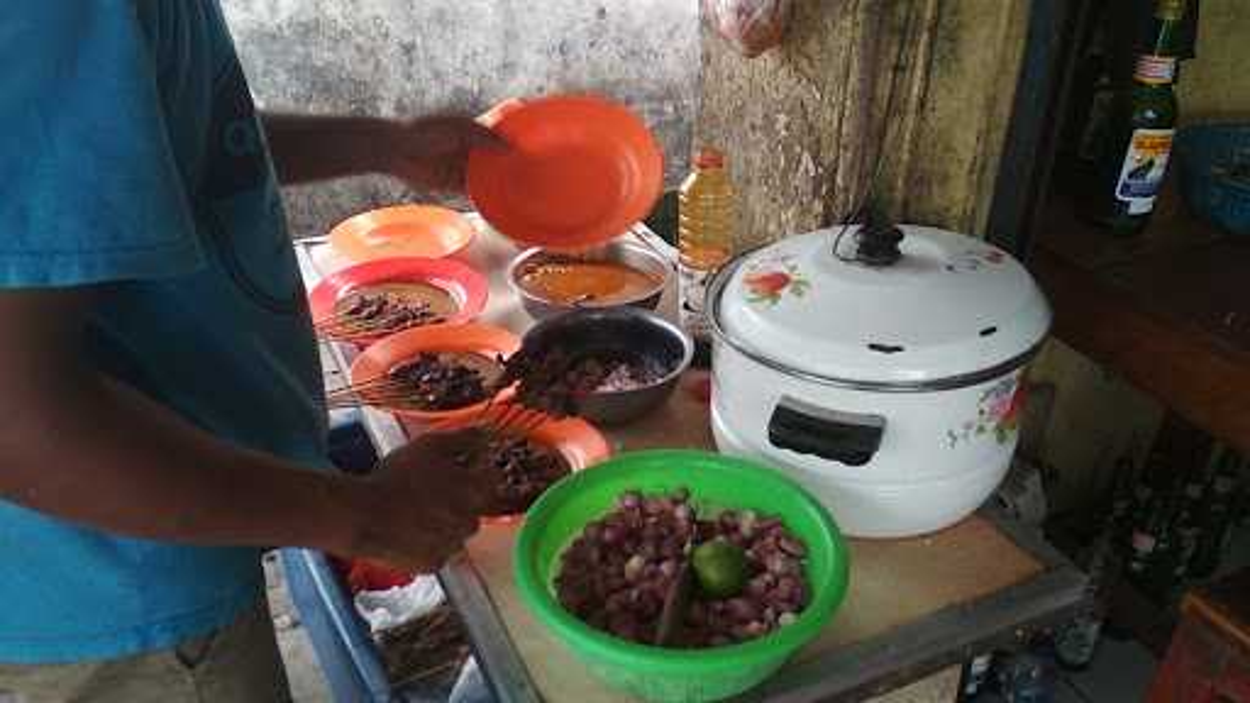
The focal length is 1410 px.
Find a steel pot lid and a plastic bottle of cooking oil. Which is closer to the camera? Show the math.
Steel pot lid: pixel (882, 308), depth ≈ 127.8 cm
Plastic bottle of cooking oil: pixel (704, 240), depth ≈ 167.6 cm
Comparison: 127.8 < 167.6
Closer to the camera: steel pot lid
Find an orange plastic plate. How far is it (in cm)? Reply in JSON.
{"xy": [567, 174], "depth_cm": 172.7}
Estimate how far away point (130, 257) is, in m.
0.999
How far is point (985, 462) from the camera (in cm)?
132.2
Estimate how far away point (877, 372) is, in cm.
123.9
